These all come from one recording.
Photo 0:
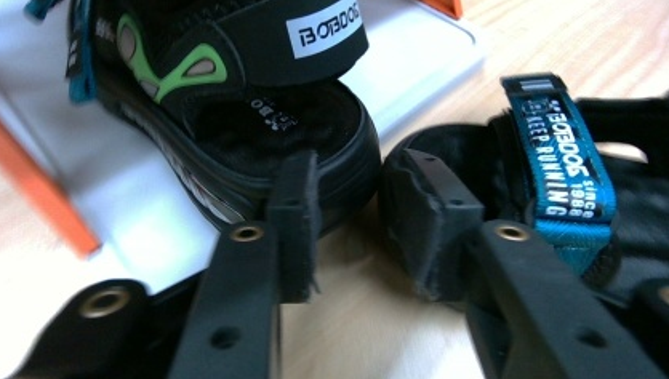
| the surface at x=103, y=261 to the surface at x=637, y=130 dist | 205mm |
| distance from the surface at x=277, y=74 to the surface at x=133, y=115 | 75mm |
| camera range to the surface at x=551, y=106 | 118mm |
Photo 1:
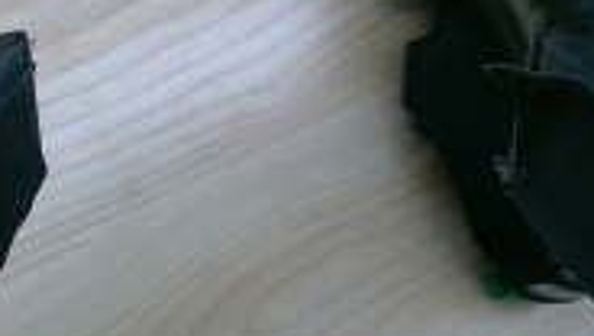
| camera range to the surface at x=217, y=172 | 215mm |
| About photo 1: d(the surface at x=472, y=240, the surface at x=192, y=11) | 117mm |
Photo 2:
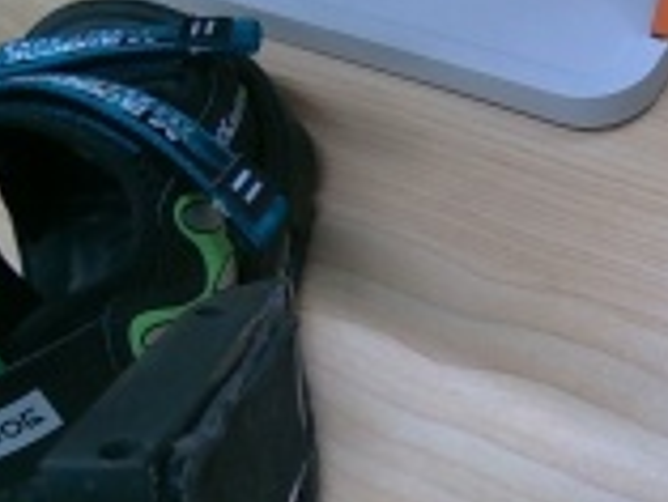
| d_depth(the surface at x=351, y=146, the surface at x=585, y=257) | 48mm |
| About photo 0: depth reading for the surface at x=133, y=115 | 141mm |
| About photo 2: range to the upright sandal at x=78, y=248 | 250mm |
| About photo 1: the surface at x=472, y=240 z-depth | 218mm |
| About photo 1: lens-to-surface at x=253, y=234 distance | 210mm |
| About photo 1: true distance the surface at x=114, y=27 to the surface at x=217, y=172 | 63mm |
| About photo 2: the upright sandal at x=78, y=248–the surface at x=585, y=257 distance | 130mm |
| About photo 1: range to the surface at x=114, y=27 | 229mm |
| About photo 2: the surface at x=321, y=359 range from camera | 248mm |
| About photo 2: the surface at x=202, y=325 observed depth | 93mm |
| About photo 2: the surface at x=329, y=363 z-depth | 247mm |
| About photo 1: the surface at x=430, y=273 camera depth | 213mm |
